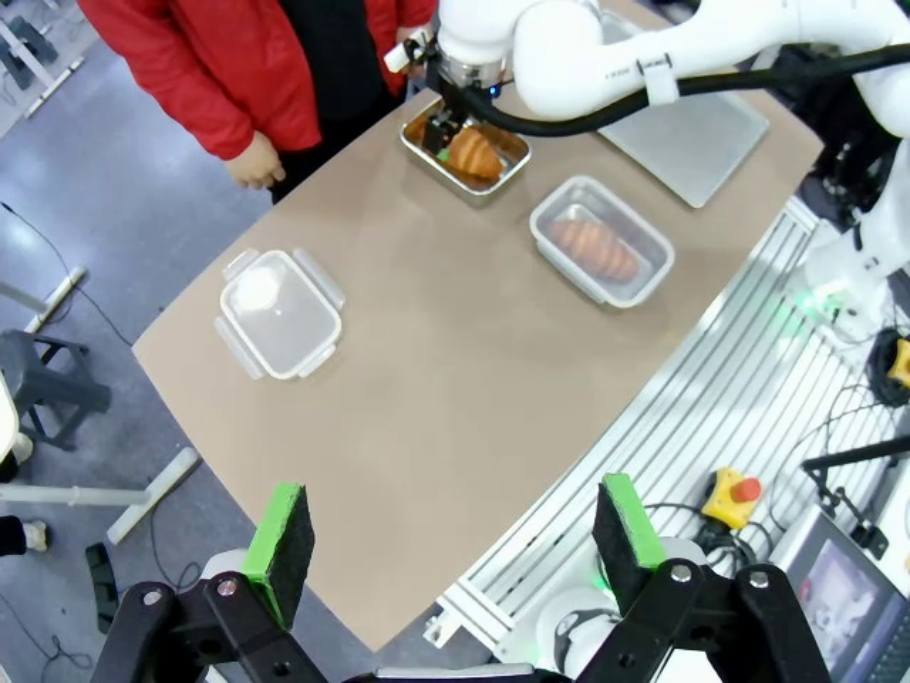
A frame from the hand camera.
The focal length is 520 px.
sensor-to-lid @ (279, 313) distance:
72.7cm
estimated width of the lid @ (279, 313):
13.7cm
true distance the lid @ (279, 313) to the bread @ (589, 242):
46.5cm
